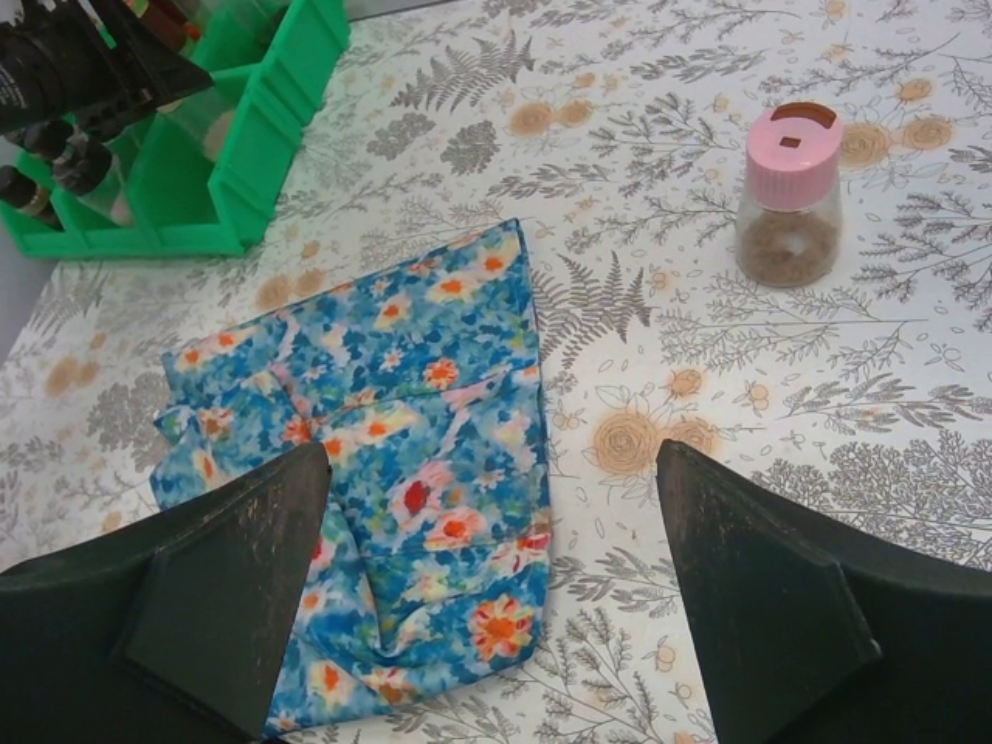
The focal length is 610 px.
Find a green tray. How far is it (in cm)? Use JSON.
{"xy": [194, 208], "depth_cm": 65.5}
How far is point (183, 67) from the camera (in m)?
0.535
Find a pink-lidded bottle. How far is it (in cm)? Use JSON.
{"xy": [791, 223], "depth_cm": 34.5}
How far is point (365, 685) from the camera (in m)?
0.362
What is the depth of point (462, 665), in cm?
34.9
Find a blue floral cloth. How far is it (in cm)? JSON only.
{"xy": [405, 368], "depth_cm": 47.3}
